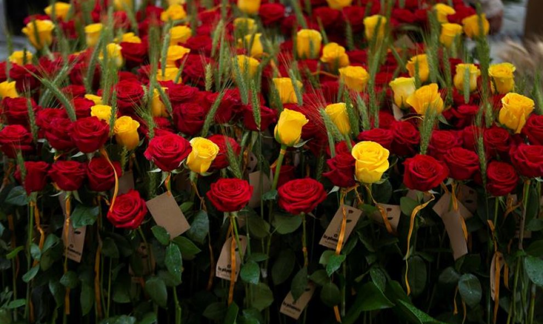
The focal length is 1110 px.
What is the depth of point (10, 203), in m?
1.574
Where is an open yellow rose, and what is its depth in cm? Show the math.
Location: (369, 161)
Edges: (368, 141), (371, 183)
Size in the image = √((371 - 368)² + (183 - 141)²) = 42 px
Real size ≈ 5.5 cm
Distance from the camera = focal length · real size / size in the image = 1110 · 5.5 / 42 = 145.4 cm
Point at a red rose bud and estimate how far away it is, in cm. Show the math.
Location: (301, 195)
Edges: (278, 200), (325, 191)
Size in the image = √((325 - 278)² + (200 - 191)²) = 48 px
Real size ≈ 6.3 cm
Distance from the camera = focal length · real size / size in the image = 1110 · 6.3 / 48 = 145.7 cm
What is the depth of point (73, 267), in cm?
159.5
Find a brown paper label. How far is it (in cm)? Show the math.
Location: (168, 214)
Edges: (154, 198), (182, 233)
Size in the image = √((182 - 154)² + (233 - 198)²) = 45 px
Real size ≈ 6.0 cm
Distance from the camera = focal length · real size / size in the image = 1110 · 6.0 / 45 = 148.0 cm
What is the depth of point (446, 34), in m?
1.988
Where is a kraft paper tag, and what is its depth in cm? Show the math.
Location: (455, 233)
Edges: (450, 211), (461, 256)
Size in the image = √((461 - 450)² + (256 - 211)²) = 46 px
Real size ≈ 6.3 cm
Distance from the camera = focal length · real size / size in the image = 1110 · 6.3 / 46 = 152.0 cm
